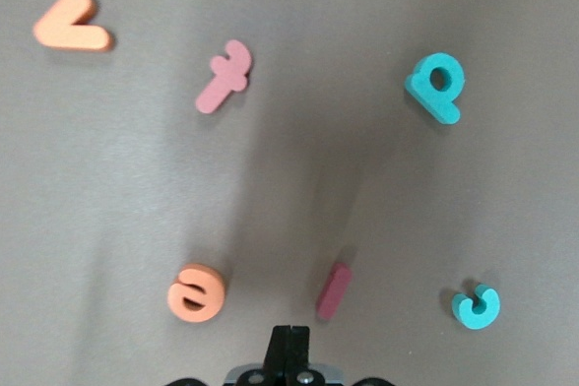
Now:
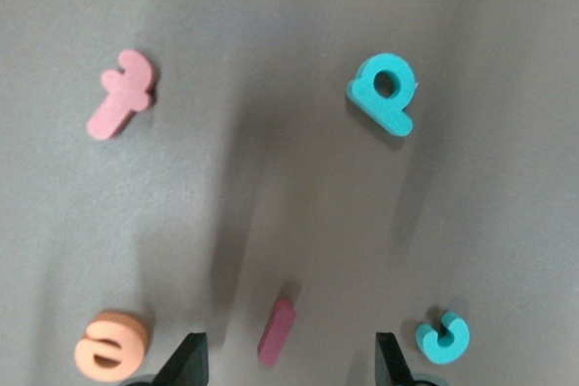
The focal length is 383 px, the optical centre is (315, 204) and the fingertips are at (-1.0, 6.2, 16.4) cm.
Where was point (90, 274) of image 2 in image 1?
[182, 228]
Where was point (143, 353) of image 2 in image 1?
[223, 300]
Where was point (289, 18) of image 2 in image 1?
[362, 20]
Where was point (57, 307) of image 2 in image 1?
[154, 254]
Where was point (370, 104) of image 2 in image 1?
[425, 95]
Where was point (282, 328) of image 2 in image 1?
[339, 288]
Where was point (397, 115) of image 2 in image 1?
[447, 106]
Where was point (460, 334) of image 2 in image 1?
[492, 303]
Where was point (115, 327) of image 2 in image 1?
[202, 275]
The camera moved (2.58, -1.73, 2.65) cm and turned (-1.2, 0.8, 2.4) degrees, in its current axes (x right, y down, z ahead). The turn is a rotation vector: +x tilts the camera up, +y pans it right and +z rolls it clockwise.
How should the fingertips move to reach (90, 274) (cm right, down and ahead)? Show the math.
Same point in image 1: (182, 228)
Lens distortion: small
With the camera's turn undone = (182, 228) rotated by (1.2, -0.8, -2.4) degrees = (177, 226)
Parallax in x = 177 − 90 = 87 px
Pixels from centre = 177 − 315 = -138 px
Depth = (focal length × move right − pixels from centre × move ahead) ÷ parallax = (383 × 2.58 − (-138) × 2.65) ÷ 87 = (988.14 − (-365.7)) ÷ 87 = 1353.84 ÷ 87 = 15.6 cm
Right of the camera = (x − centre x) × depth ÷ focal length = (90 − 315) × 15.6 ÷ 383 = -9.2 cm
Down from the camera = (y − centre y) × depth ÷ focal length = (274 − 204) × 15.6 ÷ 383 = 2.9 cm
Offset = (right, down, depth) − fingertips = (-9.2, 2.9, 15.6) − (-1.0, 6.2, 16.4) = (-8.2, -3.3, -0.8) cm
Would the fingertips close on that exact spot? no
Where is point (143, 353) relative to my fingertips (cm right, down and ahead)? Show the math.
Same point in image 1: (223, 300)
Lens distortion: small
With the camera's turn undone = (223, 300) rotated by (1.2, -0.8, -2.4) degrees = (222, 296)
Parallax in x = 222 − 143 = 79 px
Pixels from centre = 222 − 315 = -93 px
Depth = (focal length × move right − pixels from centre × move ahead) ÷ parallax = (383 × 2.58 − (-93) × 2.65) ÷ 79 = (988.14 − (-246.45)) ÷ 79 = 1234.59 ÷ 79 = 15.6 cm
Right of the camera = (x − centre x) × depth ÷ focal length = (143 − 315) × 15.6 ÷ 383 = -7.0 cm
Down from the camera = (y − centre y) × depth ÷ focal length = (353 − 204) × 15.6 ÷ 383 = 6.1 cm
Offset = (right, down, depth) − fingertips = (-7.0, 6.1, 15.6) − (-1.0, 6.2, 16.4) = (-6.0, -0.1, -0.8) cm
Would the fingertips close on that exact spot? no
